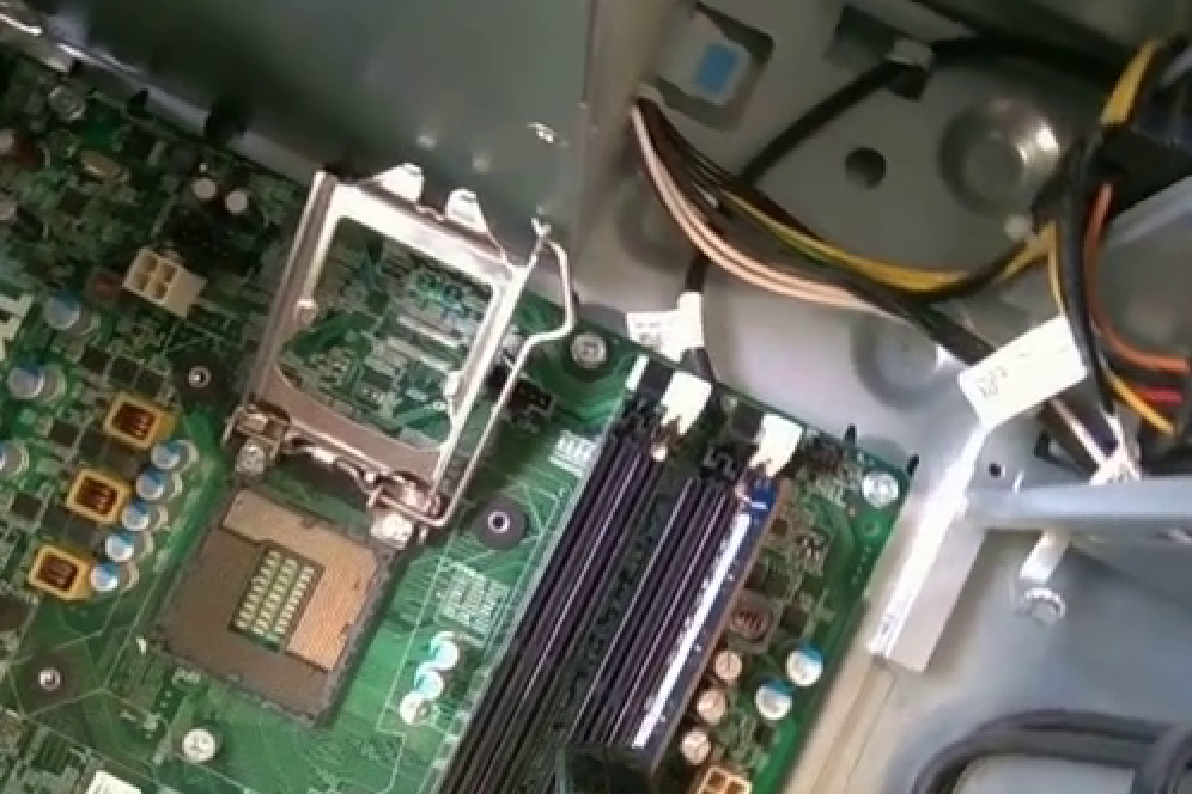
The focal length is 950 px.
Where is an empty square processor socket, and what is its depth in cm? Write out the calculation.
Pixel: (286, 591)
Edges: (189, 562), (357, 639)
Span in the image = sqrt((357 - 189)^2 + (639 - 562)^2) = 185 px
Real span ≈ 4.1 cm
Depth = focal length * real span / span in the image = 950 * 4.1 / 185 = 21.1 cm
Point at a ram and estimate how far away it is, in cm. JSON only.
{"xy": [709, 591], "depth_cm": 20.0}
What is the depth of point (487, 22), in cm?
12.3
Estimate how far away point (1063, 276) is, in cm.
17.4
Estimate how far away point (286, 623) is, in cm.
21.0
